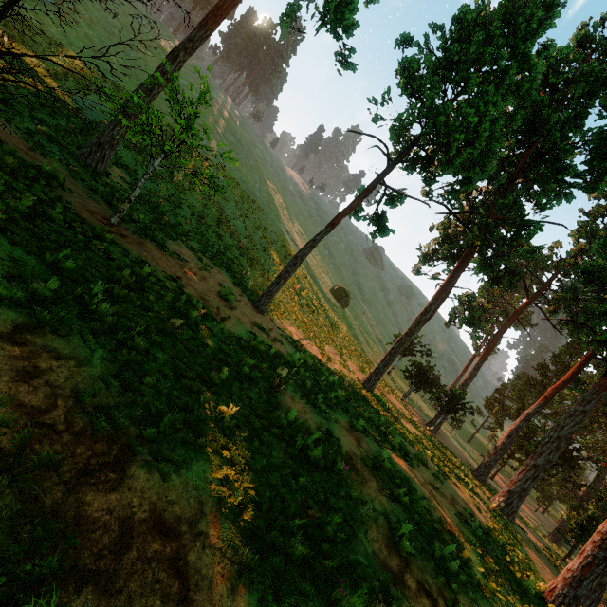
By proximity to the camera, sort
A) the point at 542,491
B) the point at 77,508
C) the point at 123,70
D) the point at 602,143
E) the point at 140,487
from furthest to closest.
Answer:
the point at 542,491, the point at 123,70, the point at 602,143, the point at 140,487, the point at 77,508

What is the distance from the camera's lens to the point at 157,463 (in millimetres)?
3766

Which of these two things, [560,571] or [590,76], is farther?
[590,76]

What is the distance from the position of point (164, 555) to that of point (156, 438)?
4.37ft

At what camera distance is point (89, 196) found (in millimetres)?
10508

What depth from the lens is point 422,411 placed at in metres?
39.3

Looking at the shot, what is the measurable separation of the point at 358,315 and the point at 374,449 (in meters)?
55.9

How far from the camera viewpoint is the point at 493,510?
15.0 meters

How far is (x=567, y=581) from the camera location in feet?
29.4

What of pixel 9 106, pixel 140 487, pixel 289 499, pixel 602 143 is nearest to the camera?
pixel 140 487

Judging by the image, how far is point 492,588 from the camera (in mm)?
7141

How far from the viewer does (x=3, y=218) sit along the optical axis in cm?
525

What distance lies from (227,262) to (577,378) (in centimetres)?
2865

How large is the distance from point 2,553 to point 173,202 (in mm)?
19910

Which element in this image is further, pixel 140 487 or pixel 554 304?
pixel 554 304

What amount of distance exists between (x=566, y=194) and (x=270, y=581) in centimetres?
2524

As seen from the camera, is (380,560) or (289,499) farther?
(380,560)

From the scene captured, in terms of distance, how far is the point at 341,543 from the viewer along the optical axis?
5.18 meters

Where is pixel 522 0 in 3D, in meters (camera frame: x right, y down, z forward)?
(9.91, -13.74, 13.76)

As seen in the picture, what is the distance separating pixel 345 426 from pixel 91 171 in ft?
47.2

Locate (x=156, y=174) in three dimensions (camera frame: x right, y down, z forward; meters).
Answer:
(-9.78, -8.64, 20.27)

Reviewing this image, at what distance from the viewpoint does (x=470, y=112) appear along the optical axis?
13109 millimetres

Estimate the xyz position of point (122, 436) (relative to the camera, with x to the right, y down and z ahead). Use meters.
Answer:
(-2.24, 1.65, 3.76)
